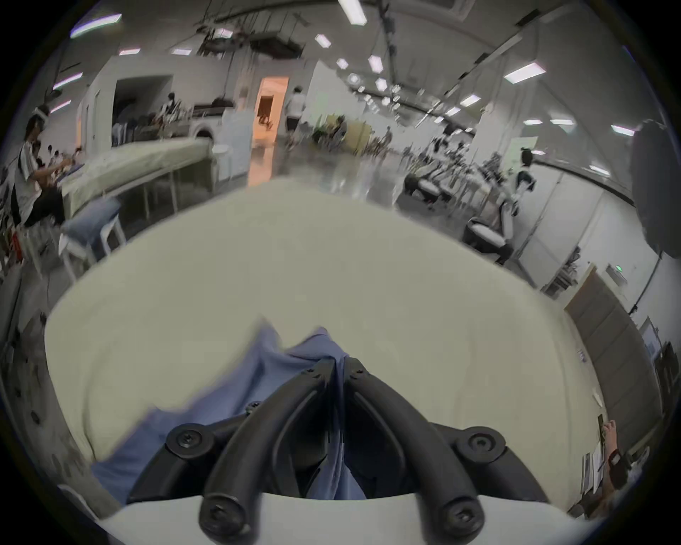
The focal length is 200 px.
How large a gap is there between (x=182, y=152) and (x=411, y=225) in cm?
153.2

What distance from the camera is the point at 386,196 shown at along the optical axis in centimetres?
304.6

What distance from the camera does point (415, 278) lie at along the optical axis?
0.514 m

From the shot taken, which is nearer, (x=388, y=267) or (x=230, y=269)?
(x=230, y=269)

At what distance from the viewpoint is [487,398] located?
10.73 inches

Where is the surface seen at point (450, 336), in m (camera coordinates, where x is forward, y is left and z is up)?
(0.382, -0.236, -0.135)

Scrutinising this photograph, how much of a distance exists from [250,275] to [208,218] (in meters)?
0.293

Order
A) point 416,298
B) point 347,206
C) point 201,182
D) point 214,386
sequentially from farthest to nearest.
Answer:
point 201,182 > point 347,206 > point 416,298 > point 214,386

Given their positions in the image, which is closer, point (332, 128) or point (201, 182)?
point (201, 182)

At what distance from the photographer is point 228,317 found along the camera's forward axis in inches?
11.50

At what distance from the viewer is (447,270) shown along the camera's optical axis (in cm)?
61.0

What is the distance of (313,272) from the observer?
43.0 centimetres

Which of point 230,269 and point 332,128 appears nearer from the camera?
point 230,269

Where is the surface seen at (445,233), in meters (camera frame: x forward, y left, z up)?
(2.436, -1.397, 0.541)

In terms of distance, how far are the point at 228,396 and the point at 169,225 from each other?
0.530 m

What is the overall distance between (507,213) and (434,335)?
2.575m

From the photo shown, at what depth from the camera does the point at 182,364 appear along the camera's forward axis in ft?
0.685

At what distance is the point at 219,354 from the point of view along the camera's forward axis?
0.792 feet

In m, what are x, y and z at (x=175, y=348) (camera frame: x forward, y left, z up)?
(0.221, 0.246, -0.111)

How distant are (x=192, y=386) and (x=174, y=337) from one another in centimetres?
8.8

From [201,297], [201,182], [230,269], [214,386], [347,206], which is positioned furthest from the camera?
[201,182]

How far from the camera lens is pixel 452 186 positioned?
4273 mm

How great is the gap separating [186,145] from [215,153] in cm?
50.8
